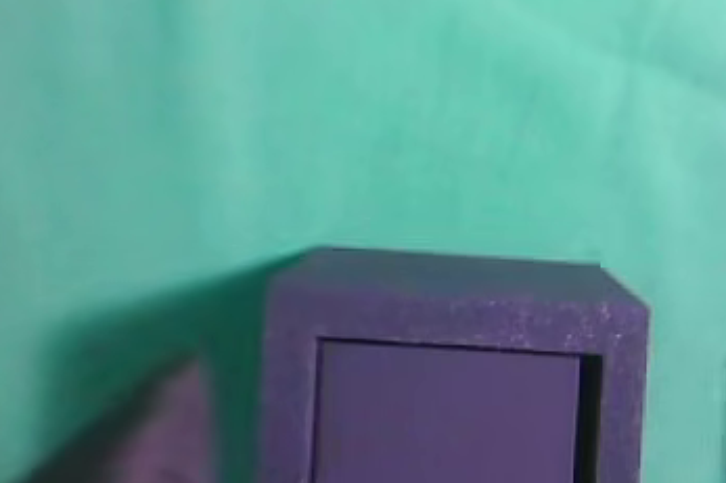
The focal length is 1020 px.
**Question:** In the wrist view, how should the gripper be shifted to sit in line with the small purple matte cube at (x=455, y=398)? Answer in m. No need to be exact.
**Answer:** left: 0.00, then down: 0.07

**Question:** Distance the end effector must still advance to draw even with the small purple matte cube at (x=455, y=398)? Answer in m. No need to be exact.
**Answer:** 0.08

